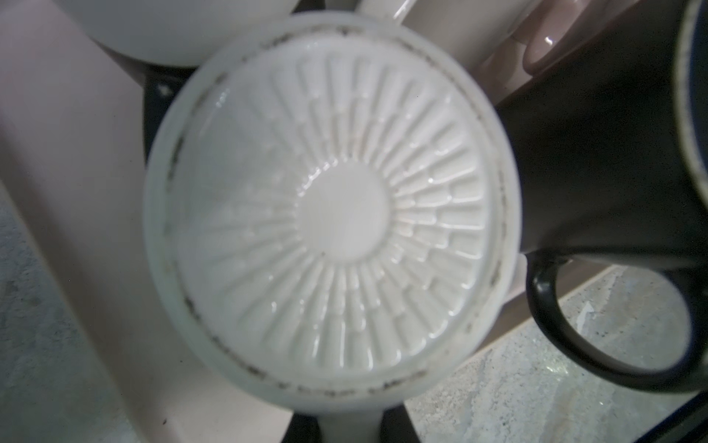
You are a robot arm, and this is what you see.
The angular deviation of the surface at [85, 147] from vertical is 89°.
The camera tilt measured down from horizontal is 84°.
